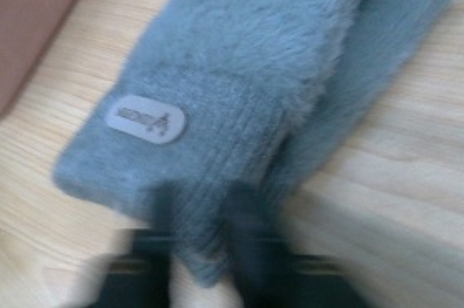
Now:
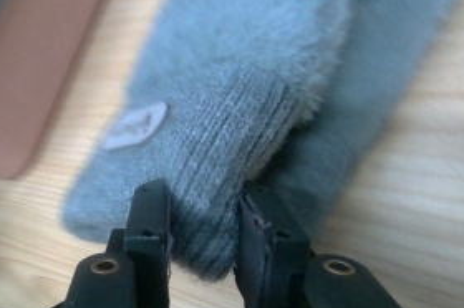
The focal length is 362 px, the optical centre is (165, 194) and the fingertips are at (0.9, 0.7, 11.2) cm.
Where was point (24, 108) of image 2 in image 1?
[3, 57]
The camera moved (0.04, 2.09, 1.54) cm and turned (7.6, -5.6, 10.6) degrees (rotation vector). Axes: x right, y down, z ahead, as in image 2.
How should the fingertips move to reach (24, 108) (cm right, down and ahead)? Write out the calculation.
Same point in image 1: (3, 57)
Lens distortion: small
Corrected for the turn = (3, 57) rotated by (-7.6, 5.6, -10.6) degrees = (32, 140)
Shift in y = 140 - 108 = 32 px
Pixels from centre = 140 - 194 = -54 px
Depth = (focal length × move down - pixels from centre × move ahead) / shift = (362 × 2.09 - (-54) × 1.54) / 32 = (756.58 - (-83.16)) / 32 = 839.74 / 32 = 26.2 cm
Right of the camera = (x - centre x) × depth / focal length = (24 - 165) × 26.2 / 362 = -10.2 cm
Down from the camera = (y - centre y) × depth / focal length = (108 - 194) × 26.2 / 362 = -6.2 cm
Offset = (right, down, depth) - fingertips = (-10.2, -6.2, 26.2) - (0.9, 0.7, 11.2) = (-11.1, -6.9, 15.0) cm
Would closing now pinch that exact spot? no
